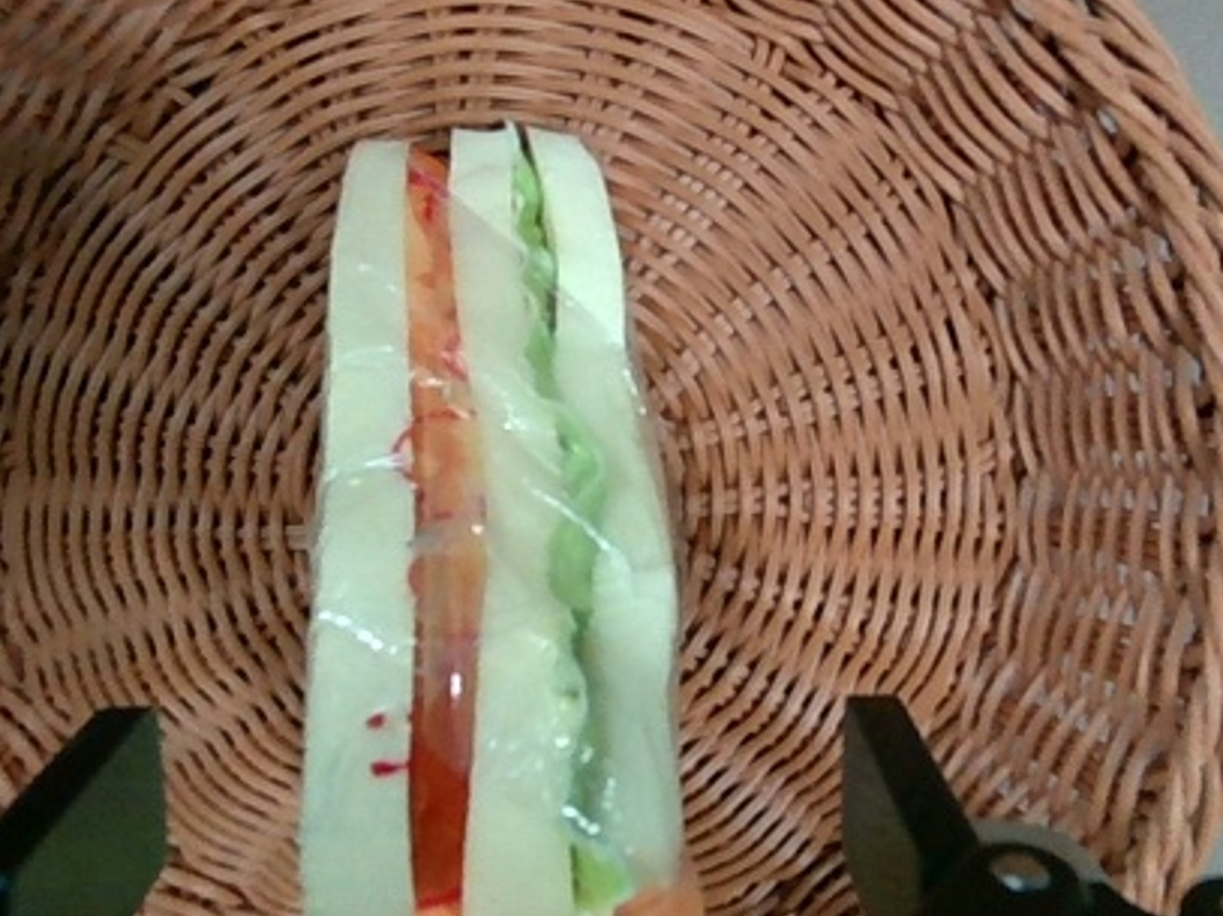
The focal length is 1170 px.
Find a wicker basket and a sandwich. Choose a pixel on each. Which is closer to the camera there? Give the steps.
Wicker basket: pixel (31, 127), depth ≈ 23.0 cm
Sandwich: pixel (491, 782), depth ≈ 14.0 cm
Comparison: 14.0 < 23.0
Closer to the camera: sandwich
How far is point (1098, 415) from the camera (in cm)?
22.3
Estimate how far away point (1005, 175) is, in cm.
22.3
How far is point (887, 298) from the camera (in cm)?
23.9
